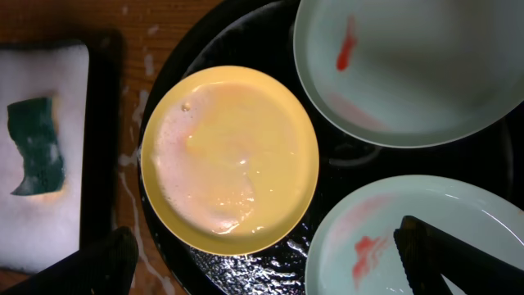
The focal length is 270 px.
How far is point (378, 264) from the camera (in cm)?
23.2
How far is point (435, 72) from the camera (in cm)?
21.4
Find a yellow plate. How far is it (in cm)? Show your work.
Pixel: (221, 245)
Endpoints: (211, 68), (248, 252)
Size in pixels = sqrt((248 - 211)^2 + (252 - 68)^2) = 188 px
True size: about 18.5 cm
Depth = focal length * true size / size in pixels = 270 * 18.5 / 188 = 26.6 cm
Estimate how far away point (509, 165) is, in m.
0.211
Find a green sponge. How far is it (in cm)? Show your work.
Pixel: (29, 123)
Endpoints: (32, 99), (38, 193)
Size in pixels = sqrt((38 - 32)^2 + (193 - 99)^2) = 94 px
True size: about 11.1 cm
Depth = focal length * true size / size in pixels = 270 * 11.1 / 94 = 31.9 cm
